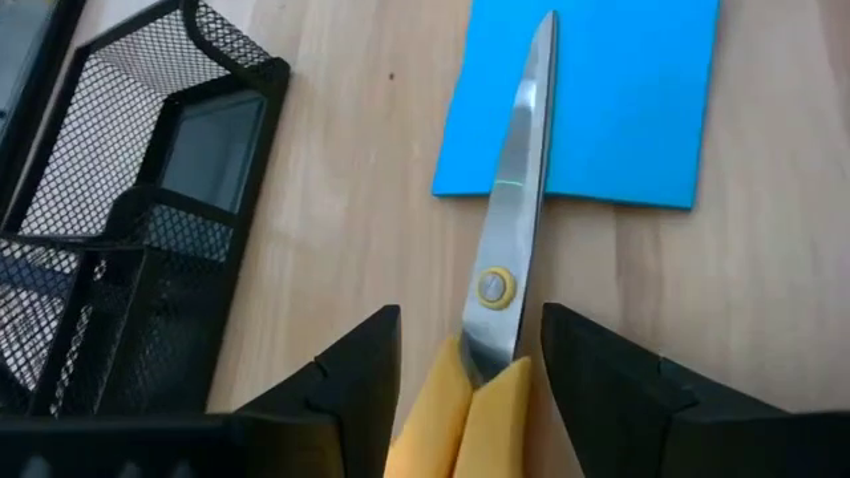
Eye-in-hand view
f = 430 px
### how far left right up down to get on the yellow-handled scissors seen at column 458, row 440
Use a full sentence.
Lining up the fingers on the yellow-handled scissors seen at column 458, row 440 means moving them 3 mm to the left and 24 mm down.

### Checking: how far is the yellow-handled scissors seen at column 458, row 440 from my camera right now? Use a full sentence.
The yellow-handled scissors seen at column 458, row 440 have a depth from the camera of 102 mm.

